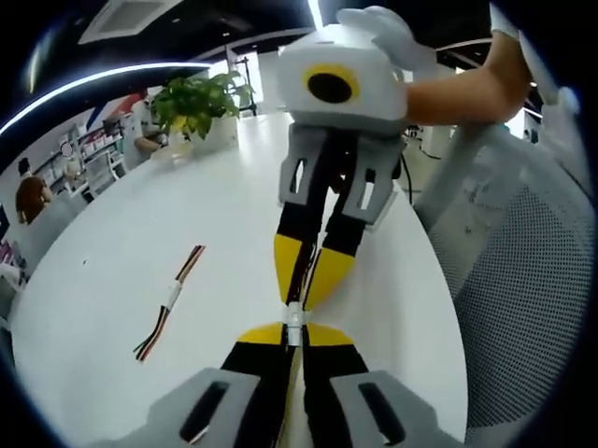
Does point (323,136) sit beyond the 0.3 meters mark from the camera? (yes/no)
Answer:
No
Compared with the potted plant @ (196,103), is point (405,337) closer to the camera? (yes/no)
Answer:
Yes
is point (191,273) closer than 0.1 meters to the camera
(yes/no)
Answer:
No
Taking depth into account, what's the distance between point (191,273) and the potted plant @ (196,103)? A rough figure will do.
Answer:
They're about 0.59 meters apart.
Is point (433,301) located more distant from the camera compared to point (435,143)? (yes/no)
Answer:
No
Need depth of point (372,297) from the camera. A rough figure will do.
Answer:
Around 0.16 meters.
